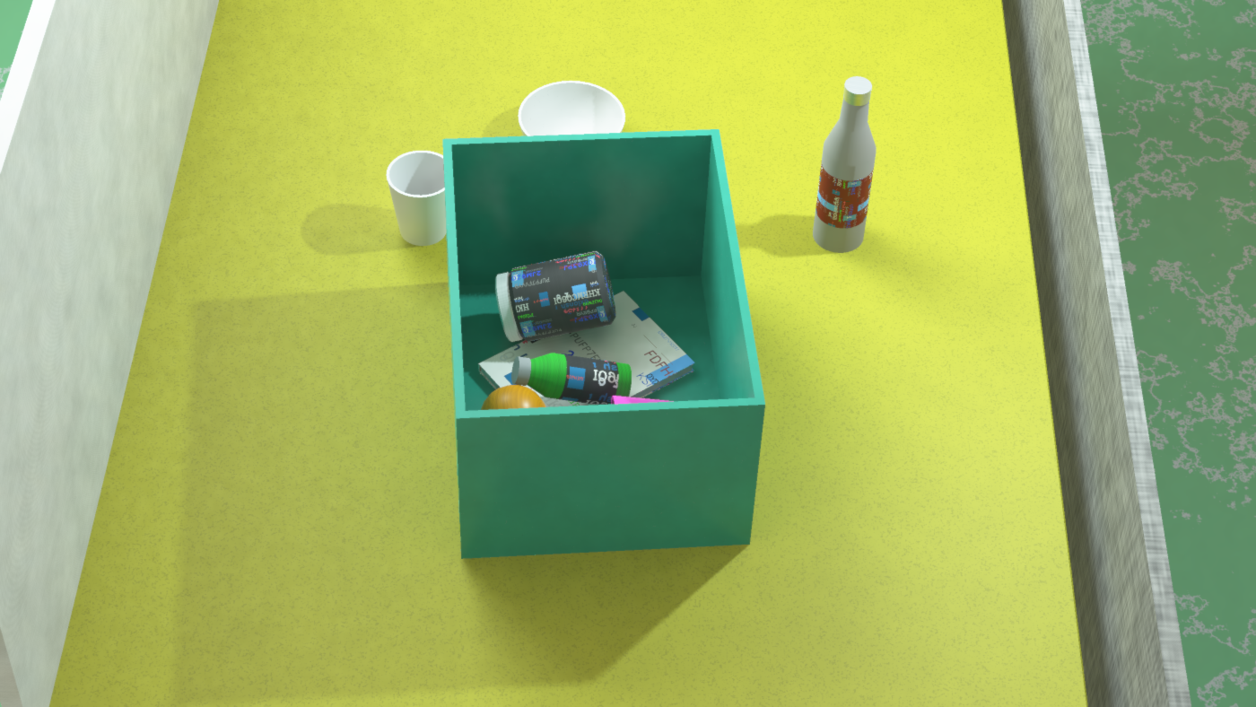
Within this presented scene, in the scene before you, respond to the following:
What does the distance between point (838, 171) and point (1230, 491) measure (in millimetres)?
1103

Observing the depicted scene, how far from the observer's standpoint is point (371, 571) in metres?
2.381

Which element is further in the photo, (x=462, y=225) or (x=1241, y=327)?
(x=1241, y=327)

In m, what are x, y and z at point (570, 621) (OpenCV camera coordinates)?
(-0.058, 0.270, 2.346)

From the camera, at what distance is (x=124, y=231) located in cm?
249.9

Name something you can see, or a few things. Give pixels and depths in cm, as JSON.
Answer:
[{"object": "jar", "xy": [555, 297], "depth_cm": 252.7}, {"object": "cup", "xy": [419, 196], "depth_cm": 263.2}]

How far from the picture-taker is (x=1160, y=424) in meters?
3.504

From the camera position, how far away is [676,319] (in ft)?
8.634

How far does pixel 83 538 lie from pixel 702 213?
764 mm

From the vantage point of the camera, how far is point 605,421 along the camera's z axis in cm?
225.6

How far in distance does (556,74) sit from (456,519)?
0.722m

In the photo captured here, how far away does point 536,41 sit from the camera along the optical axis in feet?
9.710

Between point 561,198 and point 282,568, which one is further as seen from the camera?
point 561,198

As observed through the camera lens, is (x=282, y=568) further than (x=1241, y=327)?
No

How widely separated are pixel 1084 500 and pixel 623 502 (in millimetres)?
536

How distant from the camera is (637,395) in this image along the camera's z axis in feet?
8.341

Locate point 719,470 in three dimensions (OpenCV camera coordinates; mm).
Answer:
(91, 117, 2327)

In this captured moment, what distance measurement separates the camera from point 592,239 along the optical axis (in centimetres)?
262.2
